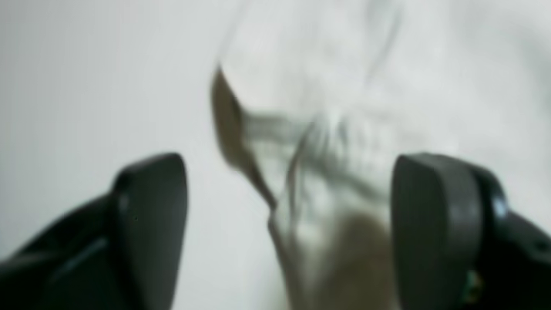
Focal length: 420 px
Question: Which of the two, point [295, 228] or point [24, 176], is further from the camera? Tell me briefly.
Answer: Seen from the camera, of point [295, 228] and point [24, 176] the further one is point [24, 176].

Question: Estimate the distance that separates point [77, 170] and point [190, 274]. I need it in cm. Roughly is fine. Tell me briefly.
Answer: The 3D distance between point [77, 170] and point [190, 274] comes to 7 cm.

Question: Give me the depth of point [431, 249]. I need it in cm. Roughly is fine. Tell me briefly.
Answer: The distance from the camera to point [431, 249] is 8 cm.

